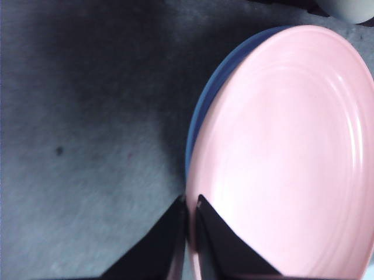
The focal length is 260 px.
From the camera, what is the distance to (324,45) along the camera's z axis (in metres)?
0.179

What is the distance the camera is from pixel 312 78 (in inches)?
7.75

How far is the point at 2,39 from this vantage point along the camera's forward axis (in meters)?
0.151

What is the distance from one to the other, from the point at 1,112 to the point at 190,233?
130 mm

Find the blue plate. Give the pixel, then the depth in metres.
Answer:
(201, 108), 0.171 metres

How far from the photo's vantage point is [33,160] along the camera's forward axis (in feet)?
0.530

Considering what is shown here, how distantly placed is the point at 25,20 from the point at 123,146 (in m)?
0.094

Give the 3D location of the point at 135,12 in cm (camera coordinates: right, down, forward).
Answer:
(-3.8, -8.6, 18.1)

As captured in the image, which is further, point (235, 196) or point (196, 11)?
point (196, 11)

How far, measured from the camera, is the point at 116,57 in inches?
6.99

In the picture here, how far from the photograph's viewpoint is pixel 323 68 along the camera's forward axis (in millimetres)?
195

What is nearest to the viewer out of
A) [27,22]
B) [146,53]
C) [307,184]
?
[27,22]

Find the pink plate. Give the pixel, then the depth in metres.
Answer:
(287,151), 0.198 metres

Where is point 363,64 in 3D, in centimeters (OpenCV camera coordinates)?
(13.0, -5.7, 20.1)

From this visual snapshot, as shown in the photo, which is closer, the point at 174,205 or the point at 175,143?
the point at 174,205

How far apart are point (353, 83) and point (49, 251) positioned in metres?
0.248

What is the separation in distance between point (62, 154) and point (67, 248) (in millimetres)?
61

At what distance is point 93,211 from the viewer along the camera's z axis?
0.584ft

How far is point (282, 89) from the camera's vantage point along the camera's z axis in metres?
0.187
